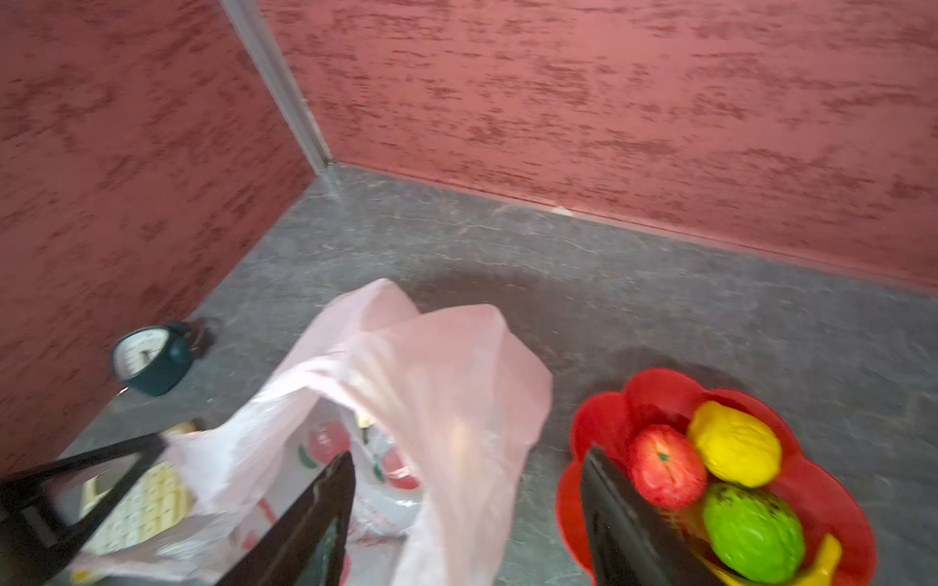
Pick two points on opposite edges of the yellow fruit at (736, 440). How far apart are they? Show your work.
Actual size: about 6.2 cm
Opposite edges: (722, 479), (747, 414)
Apparent size = sqrt((747 - 722)^2 + (479 - 414)^2) = 70 px
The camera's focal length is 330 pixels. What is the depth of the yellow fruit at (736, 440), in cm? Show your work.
Depth = focal length * actual size / apparent size = 330 * 6.2 / 70 = 29.2 cm
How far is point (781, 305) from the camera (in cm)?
43.9
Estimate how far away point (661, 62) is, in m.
0.382
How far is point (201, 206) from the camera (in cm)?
59.7
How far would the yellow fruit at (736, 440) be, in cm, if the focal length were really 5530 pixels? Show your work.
Depth = focal length * actual size / apparent size = 5530 * 6.2 / 70 = 489.8 cm
